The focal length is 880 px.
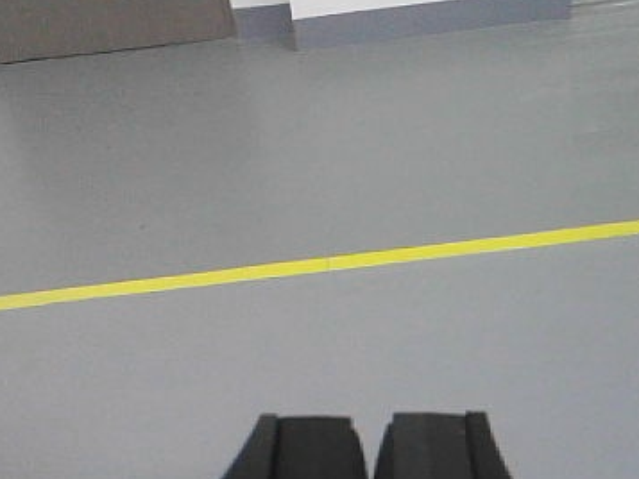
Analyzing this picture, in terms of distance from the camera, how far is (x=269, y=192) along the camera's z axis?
217.7cm

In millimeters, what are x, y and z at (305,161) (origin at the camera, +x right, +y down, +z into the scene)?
(-36, -201, 2290)

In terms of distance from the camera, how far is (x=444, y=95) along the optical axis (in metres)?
2.535

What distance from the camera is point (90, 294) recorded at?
1888 millimetres

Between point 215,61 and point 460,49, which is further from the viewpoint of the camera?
point 215,61

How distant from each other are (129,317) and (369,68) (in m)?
1.354

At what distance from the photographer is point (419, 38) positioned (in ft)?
9.802

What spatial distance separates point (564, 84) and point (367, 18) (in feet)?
2.650

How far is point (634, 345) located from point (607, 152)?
29.51 inches

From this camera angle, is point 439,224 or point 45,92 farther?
point 45,92

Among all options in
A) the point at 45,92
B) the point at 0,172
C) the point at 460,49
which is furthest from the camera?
the point at 45,92

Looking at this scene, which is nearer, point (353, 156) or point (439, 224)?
point (439, 224)

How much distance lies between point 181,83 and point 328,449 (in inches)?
114.81

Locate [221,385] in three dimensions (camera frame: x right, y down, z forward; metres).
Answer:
(-0.171, 0.254, 1.555)

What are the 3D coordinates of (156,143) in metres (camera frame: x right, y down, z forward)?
(-0.458, -0.270, 2.541)

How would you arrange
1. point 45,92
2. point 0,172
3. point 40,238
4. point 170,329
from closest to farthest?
point 170,329 → point 40,238 → point 0,172 → point 45,92

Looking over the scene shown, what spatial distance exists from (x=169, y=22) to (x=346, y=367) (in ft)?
6.926

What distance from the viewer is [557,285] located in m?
1.656

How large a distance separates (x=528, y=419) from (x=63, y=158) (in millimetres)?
1661

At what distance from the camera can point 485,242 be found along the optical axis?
1828 millimetres

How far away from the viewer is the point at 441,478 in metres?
0.110

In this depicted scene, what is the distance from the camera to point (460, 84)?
8.487 ft

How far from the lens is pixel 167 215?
215.3 cm
